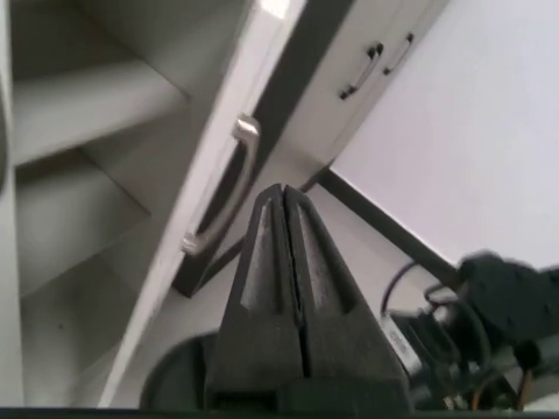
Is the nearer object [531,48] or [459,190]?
[531,48]

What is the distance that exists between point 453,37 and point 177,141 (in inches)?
33.19

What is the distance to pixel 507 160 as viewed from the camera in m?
1.102

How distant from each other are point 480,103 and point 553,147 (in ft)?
0.718

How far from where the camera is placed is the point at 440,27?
3.304 ft

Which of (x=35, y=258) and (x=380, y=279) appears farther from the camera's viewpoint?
(x=380, y=279)

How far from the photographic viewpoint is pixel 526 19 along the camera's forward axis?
93.8 centimetres

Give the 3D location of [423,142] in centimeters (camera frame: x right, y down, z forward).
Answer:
(42.4, -20.0, 116.9)

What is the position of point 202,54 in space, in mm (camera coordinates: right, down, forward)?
(-93, -183, 440)

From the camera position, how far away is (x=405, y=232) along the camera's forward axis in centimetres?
133.2

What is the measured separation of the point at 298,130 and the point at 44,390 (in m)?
0.548

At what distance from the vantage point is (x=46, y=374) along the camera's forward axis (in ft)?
1.751

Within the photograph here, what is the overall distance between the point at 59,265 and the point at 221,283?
509mm

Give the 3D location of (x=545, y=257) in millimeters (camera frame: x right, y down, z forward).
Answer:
(794, 145, 1189)

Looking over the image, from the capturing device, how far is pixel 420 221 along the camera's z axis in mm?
1296

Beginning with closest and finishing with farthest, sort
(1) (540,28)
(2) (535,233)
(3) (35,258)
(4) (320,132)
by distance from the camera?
(3) (35,258), (4) (320,132), (1) (540,28), (2) (535,233)

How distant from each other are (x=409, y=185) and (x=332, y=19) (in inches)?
35.29

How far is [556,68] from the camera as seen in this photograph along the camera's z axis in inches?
37.90

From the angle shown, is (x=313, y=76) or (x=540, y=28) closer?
(x=313, y=76)

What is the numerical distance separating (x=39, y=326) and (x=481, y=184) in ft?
3.843

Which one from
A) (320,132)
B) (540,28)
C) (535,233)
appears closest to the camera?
(320,132)

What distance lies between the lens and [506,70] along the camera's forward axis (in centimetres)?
100.2

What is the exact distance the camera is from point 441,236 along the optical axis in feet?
4.245
